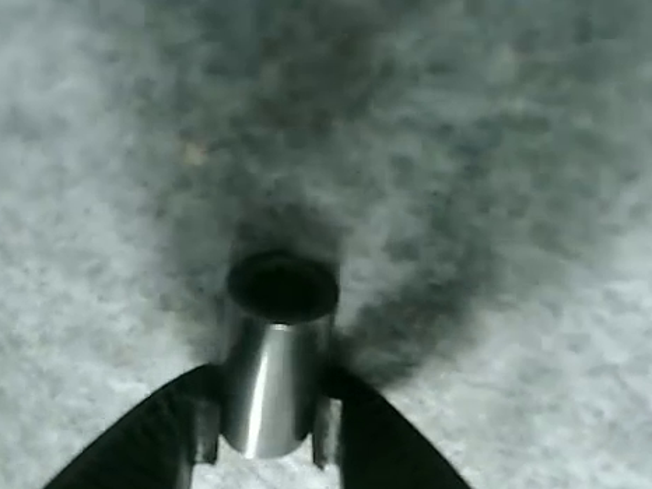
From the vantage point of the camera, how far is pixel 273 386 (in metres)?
0.102

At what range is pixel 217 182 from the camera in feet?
0.329

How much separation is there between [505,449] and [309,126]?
0.066 meters

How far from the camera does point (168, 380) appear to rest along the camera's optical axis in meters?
0.126

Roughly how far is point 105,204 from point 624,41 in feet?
0.267

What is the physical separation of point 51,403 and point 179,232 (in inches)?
2.42

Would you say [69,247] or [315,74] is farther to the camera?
[69,247]

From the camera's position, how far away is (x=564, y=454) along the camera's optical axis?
0.109m

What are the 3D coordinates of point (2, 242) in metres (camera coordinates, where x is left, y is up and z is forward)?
(0.062, 0.000, 0.118)

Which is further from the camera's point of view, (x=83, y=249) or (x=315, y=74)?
(x=83, y=249)

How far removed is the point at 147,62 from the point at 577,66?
0.059 metres

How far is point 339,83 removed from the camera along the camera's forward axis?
88 mm

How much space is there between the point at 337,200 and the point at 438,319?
1.01 inches

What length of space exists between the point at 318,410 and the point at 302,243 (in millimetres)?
32

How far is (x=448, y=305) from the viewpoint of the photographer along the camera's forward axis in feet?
0.330

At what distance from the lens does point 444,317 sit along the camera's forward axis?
0.102 meters

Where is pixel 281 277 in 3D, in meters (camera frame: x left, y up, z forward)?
(0.007, -0.005, 0.104)

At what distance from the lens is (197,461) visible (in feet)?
0.355

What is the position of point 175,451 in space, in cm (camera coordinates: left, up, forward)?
(2.4, -3.3, 9.8)

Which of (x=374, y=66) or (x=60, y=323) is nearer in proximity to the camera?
(x=374, y=66)

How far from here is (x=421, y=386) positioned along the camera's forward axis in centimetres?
11.0
